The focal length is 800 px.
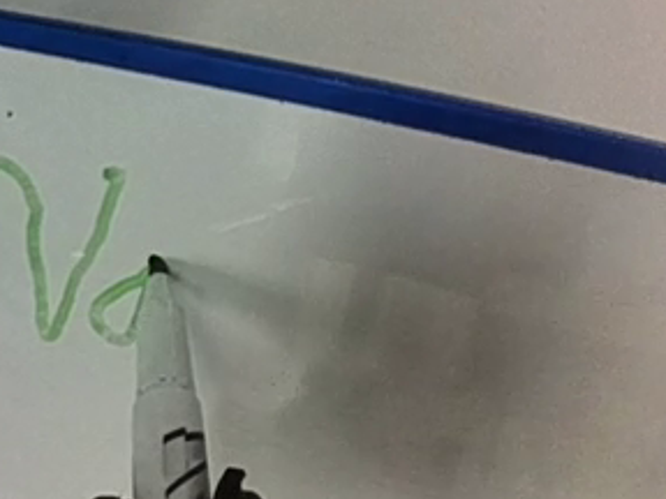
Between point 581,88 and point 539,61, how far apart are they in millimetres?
26

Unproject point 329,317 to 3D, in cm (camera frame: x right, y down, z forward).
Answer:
(0.0, 1.2, 13.9)

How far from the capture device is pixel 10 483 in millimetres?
175

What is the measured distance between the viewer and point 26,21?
0.402ft

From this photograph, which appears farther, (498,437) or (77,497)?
(77,497)

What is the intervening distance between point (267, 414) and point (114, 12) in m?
0.306

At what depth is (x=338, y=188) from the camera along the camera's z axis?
0.127 m

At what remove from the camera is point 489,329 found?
0.135 metres

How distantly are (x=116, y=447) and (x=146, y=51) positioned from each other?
0.087m

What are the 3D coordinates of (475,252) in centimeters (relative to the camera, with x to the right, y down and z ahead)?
(2.3, 0.1, 12.9)

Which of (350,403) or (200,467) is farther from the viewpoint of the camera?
(350,403)

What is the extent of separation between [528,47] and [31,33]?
324mm

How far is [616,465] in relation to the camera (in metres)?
0.146

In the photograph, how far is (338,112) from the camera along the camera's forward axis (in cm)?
12.1

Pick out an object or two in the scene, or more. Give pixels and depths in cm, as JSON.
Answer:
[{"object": "marker", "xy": [167, 430], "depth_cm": 10.3}]

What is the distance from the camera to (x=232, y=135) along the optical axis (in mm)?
125

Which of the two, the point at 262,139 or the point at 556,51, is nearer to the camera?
the point at 262,139

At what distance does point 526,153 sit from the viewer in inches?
4.72
